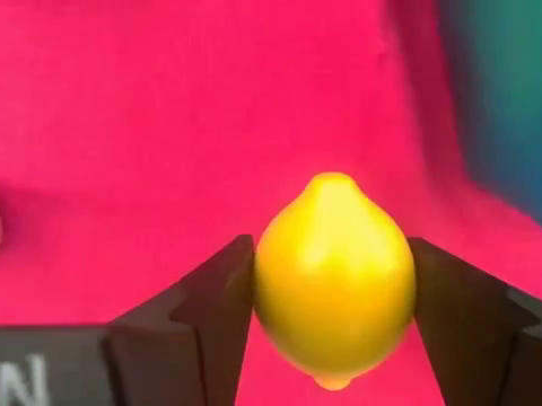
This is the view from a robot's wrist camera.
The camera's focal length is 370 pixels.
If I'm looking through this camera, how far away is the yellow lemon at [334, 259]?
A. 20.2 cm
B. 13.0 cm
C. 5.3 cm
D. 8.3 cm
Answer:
D.
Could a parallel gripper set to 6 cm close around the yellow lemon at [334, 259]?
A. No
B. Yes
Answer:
B.
